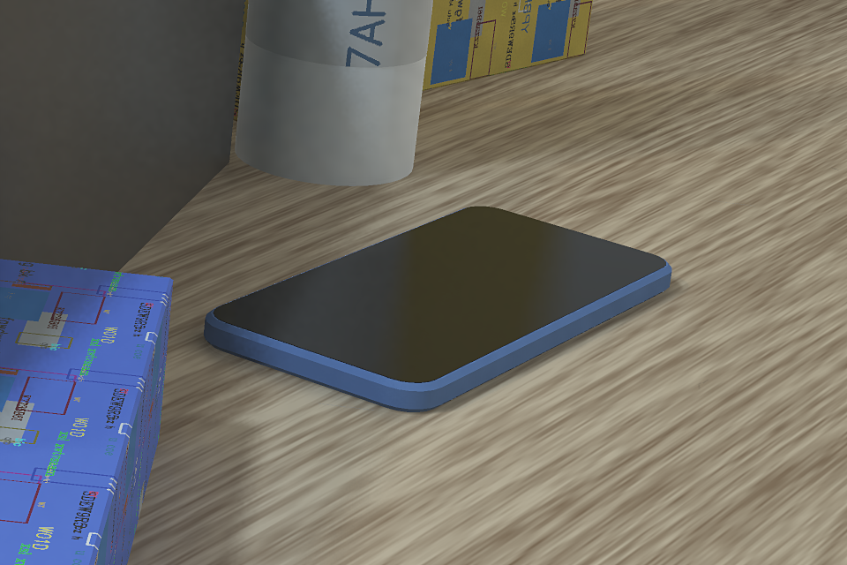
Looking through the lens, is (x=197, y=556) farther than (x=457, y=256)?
No

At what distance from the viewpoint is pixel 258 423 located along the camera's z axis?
0.678m

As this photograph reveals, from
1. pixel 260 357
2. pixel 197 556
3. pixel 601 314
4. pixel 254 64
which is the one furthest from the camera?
pixel 254 64

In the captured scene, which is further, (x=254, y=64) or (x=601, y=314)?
(x=254, y=64)

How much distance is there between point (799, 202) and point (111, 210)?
26.9 centimetres

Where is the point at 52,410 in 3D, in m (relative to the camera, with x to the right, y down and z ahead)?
(-0.077, 0.027, 0.561)

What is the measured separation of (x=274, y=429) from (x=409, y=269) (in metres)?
0.114

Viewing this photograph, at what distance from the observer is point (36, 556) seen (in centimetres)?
49.6

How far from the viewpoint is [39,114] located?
672mm

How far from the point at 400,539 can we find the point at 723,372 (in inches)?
6.28

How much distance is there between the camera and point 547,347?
0.746 metres

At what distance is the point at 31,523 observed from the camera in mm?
509

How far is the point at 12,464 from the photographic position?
1.748ft

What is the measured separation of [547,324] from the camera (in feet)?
2.450

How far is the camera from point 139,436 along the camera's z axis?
587mm

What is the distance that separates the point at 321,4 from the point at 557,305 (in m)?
0.148

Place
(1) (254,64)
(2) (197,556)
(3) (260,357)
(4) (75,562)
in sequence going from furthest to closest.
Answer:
(1) (254,64) > (3) (260,357) > (2) (197,556) > (4) (75,562)

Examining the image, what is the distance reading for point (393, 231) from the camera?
0.834 metres

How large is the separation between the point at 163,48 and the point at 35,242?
0.357 feet

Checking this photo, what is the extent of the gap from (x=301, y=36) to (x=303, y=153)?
0.126 feet

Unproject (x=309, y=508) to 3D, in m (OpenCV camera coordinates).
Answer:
(-0.027, 0.053, 0.632)

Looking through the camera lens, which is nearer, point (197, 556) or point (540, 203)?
point (197, 556)

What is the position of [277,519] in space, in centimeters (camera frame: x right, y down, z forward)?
(-3.4, 5.5, 62.5)
